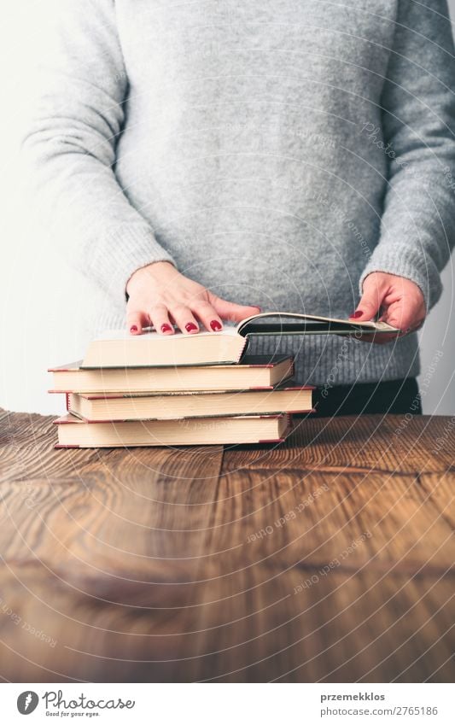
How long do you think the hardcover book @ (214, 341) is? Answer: I'd put the hardcover book @ (214, 341) at 10.8 inches.
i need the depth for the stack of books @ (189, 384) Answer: It's roughly 35.0 inches from the lens.
